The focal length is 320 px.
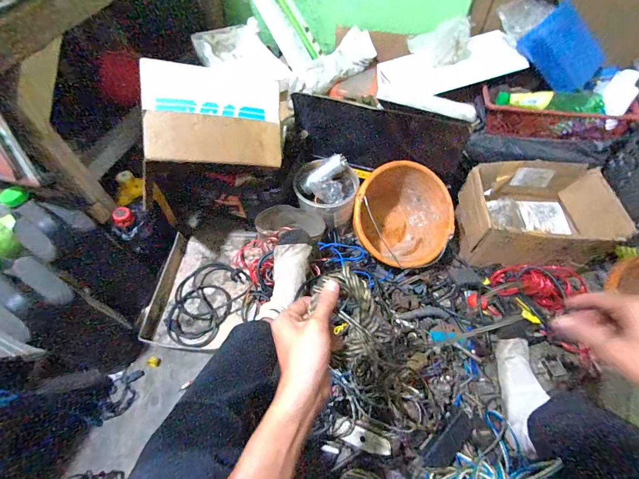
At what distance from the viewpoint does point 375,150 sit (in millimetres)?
826

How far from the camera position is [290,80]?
0.87 meters

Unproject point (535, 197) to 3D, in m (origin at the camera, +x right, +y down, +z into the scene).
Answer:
(0.572, -0.112, 0.846)

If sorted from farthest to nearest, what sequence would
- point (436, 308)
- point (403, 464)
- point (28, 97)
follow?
point (436, 308) → point (403, 464) → point (28, 97)

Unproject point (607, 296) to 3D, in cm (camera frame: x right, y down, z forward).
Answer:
(30.5, 6.1, 33.9)

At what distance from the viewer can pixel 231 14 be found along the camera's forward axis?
945mm

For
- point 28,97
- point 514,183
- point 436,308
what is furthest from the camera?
point 514,183

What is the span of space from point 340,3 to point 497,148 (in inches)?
23.42

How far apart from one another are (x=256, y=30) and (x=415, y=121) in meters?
0.55

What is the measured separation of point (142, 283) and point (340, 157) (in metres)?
0.59

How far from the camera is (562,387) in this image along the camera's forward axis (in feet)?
2.16

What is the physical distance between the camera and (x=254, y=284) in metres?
0.82

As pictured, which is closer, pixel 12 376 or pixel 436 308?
pixel 12 376

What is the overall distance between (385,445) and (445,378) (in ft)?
0.59

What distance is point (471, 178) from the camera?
79.3 centimetres

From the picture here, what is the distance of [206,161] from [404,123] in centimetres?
46.1

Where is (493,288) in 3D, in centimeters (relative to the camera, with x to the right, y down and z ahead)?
(42.4, 12.1, 78.1)

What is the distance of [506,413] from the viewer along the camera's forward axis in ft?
2.06

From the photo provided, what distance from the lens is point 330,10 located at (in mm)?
922

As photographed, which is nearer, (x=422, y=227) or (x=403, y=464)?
(x=403, y=464)

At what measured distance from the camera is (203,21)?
90.8 cm

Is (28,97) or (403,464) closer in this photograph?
(28,97)

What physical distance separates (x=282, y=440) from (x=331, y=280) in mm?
165
